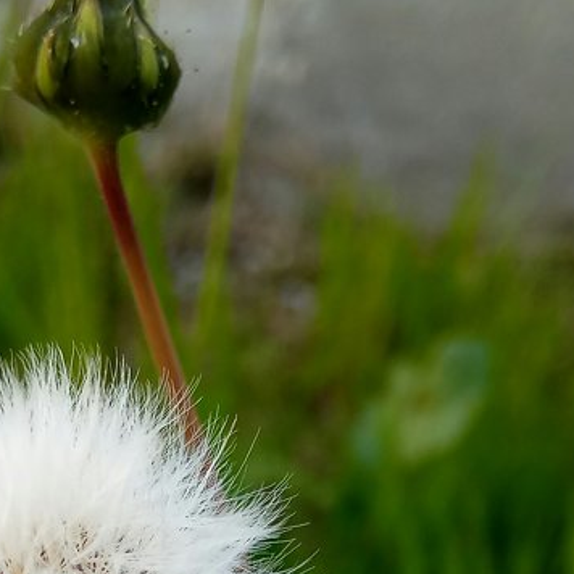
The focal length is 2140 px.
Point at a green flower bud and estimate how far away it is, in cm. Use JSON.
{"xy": [97, 26], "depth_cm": 11.8}
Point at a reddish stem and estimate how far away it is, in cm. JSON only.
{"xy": [144, 284], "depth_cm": 11.8}
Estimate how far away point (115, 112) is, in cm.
11.9
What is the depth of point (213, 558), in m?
0.112
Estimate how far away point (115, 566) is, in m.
0.112
